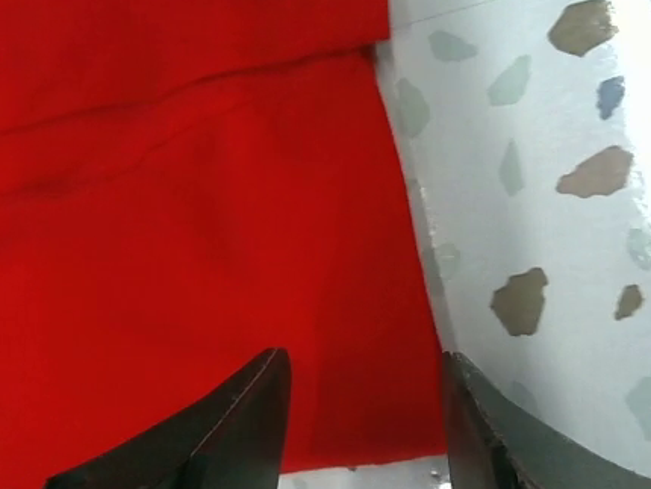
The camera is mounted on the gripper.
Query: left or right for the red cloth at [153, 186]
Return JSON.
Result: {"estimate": "left"}
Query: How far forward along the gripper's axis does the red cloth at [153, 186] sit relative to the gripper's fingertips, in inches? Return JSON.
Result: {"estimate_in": 2.4}
